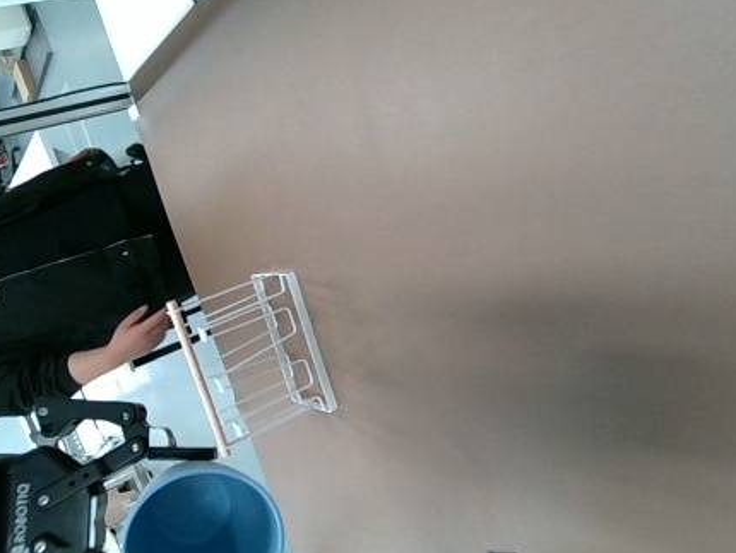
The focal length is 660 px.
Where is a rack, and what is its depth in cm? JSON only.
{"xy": [271, 348], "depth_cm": 114.0}
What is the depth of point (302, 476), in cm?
129.6
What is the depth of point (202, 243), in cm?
127.0
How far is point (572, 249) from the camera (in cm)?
54.2
